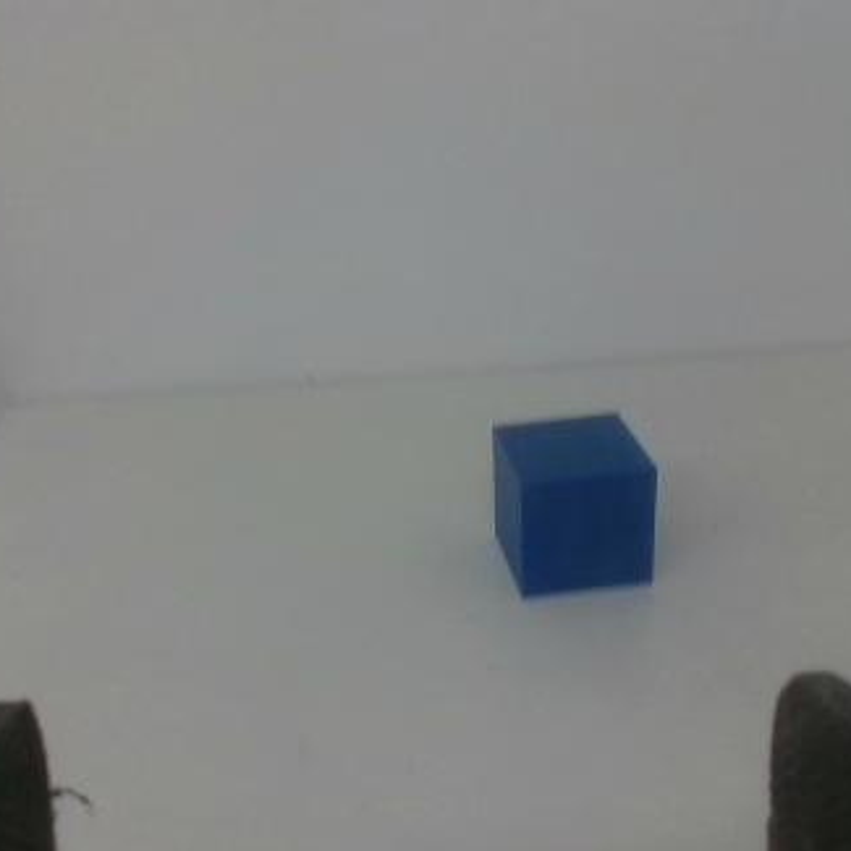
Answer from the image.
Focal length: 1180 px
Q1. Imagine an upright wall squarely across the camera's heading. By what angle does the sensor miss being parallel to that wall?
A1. 25 degrees

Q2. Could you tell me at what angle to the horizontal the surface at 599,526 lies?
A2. 84 degrees

